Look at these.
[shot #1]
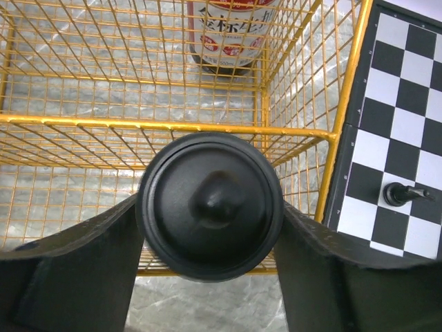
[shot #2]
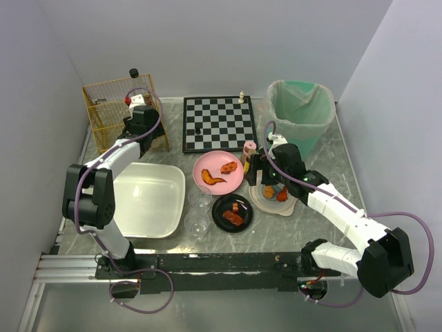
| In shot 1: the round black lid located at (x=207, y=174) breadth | 64 mm |
